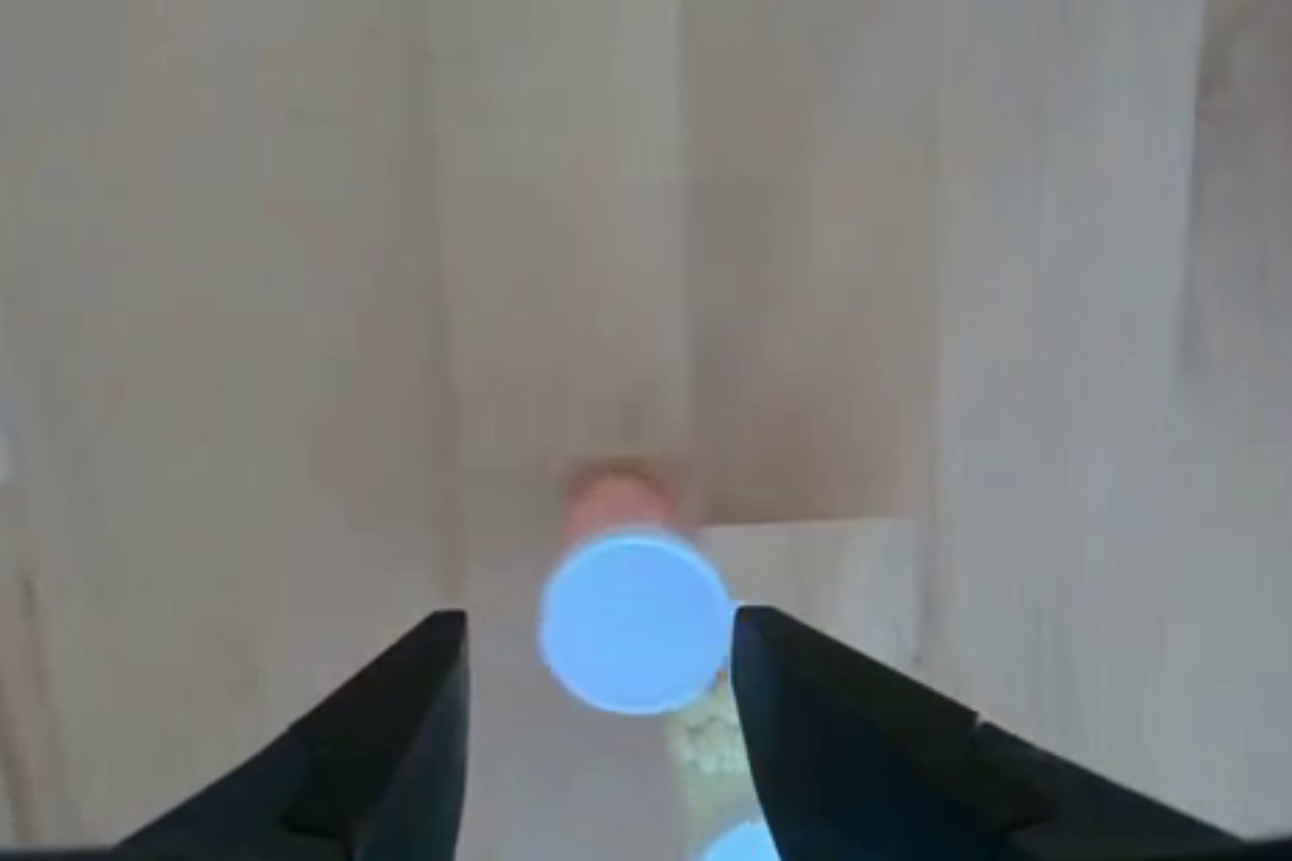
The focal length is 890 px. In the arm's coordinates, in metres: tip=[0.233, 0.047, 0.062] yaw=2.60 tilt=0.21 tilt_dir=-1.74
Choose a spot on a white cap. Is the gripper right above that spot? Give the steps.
White cap: at (637, 617)
Going straight down, the gripper lands at: (611, 641)
Offset right in the image ~ 0.003 m
Offset up in the image ~ 0.003 m
Image right, in the arm's axes = (cos(yaw), sin(yaw)) = (cos(2.60), sin(2.60)) = (-0.857, 0.516)
Image up, in the arm's axes = (-sin(yaw), cos(yaw)) = (-0.516, -0.857)
Move = offset right * image right + offset up * image up = 0.003 * (-0.857, 0.516) + 0.003 * (-0.516, -0.857) = (-0.004, -0.001) m
Goal = tip + move = (0.233, 0.047) + (-0.004, -0.001) = (0.229, 0.046) m
Length of the move = sqrt((-0.004)**2 + (-0.001)**2) = 0.004 m
Lined up (within 0.02 m)? 0.004 < 0.02, so yes
